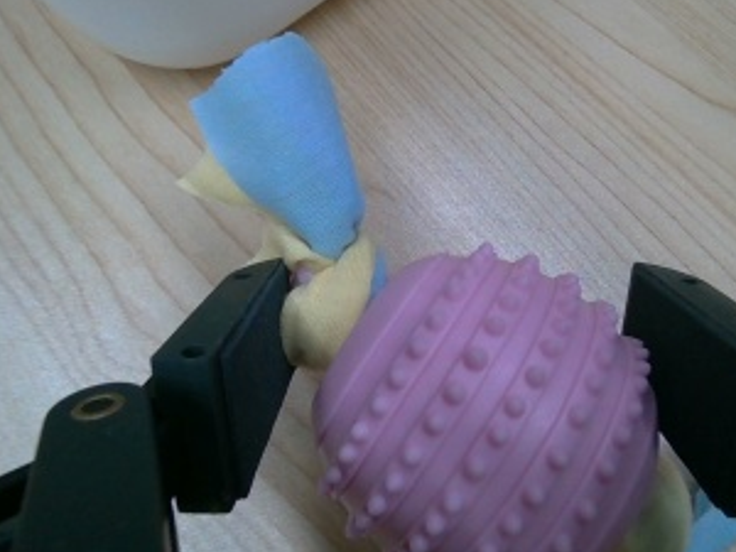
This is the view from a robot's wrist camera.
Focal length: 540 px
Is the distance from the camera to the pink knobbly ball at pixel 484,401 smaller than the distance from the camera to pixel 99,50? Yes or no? yes
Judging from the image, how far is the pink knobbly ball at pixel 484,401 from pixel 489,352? about 6mm
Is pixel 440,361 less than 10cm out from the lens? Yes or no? yes
